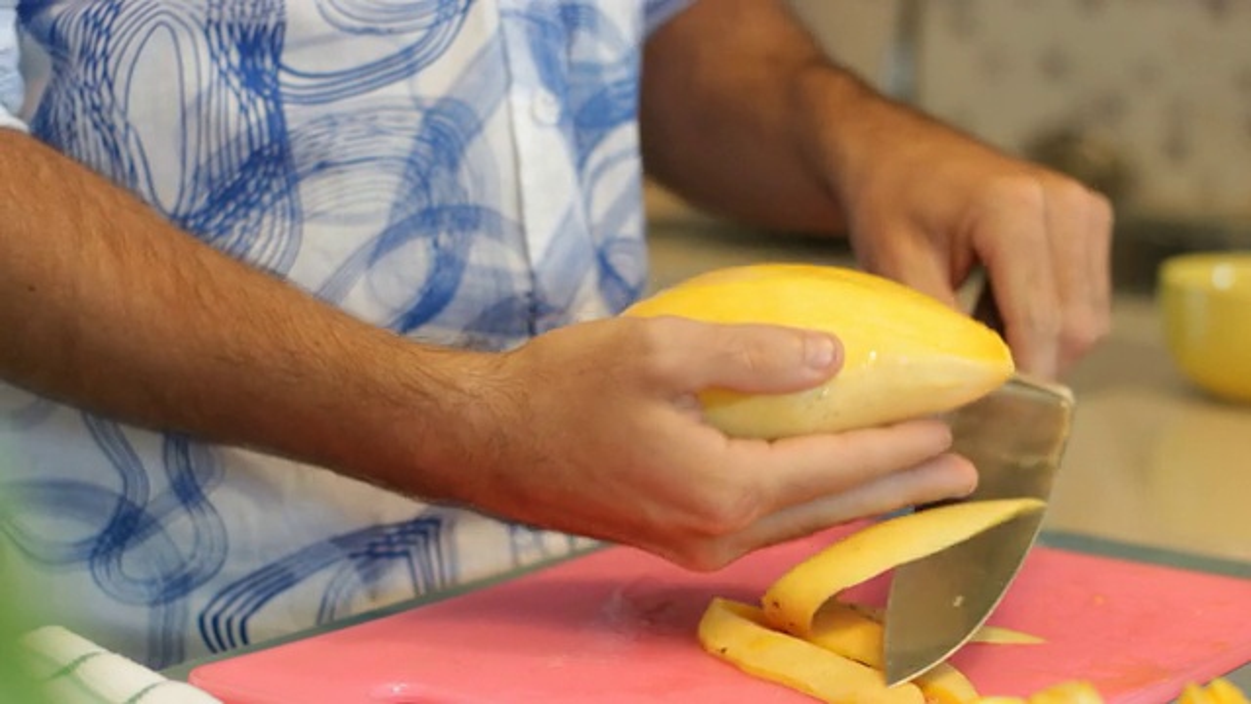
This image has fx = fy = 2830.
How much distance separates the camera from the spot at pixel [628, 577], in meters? About 1.086 meters.
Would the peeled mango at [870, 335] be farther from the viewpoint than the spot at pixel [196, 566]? no
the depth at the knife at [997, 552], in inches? About 40.0 inches.
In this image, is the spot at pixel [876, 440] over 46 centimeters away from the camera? yes
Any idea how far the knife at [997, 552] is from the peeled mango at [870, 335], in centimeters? I'd say 10.9 centimeters.
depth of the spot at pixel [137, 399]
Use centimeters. The spot at pixel [137, 399] sits about 99.7 centimeters away.
